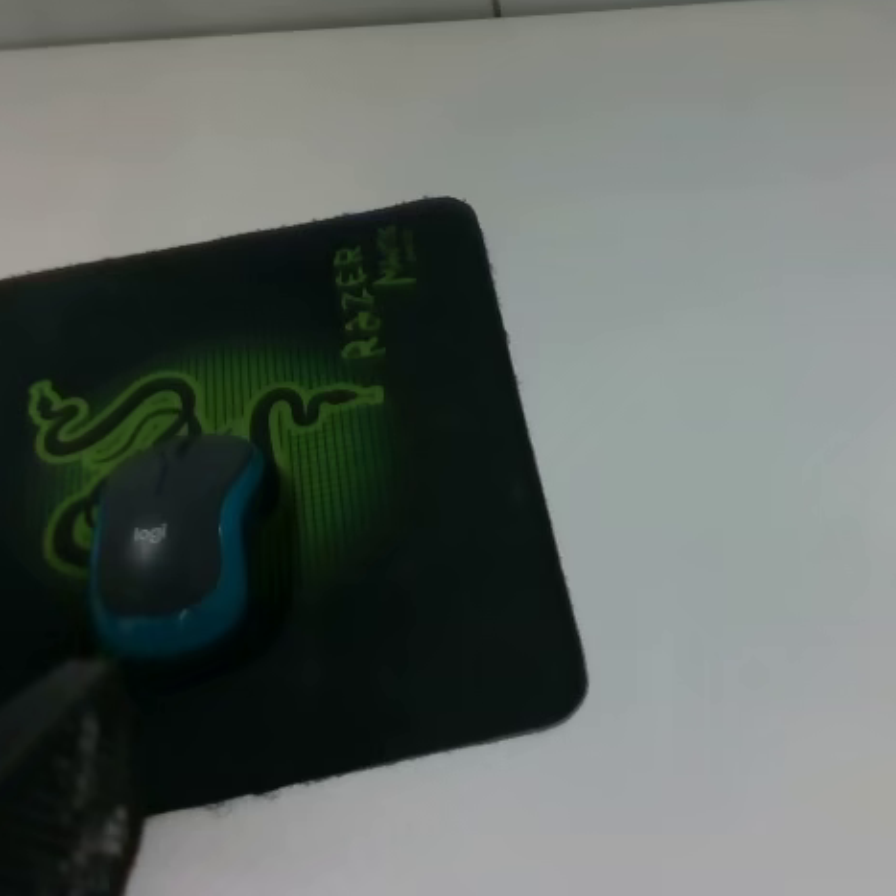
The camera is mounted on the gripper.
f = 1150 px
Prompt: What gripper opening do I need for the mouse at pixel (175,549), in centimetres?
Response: About 5.3 cm.

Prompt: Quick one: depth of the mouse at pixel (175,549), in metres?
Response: About 0.393 m.

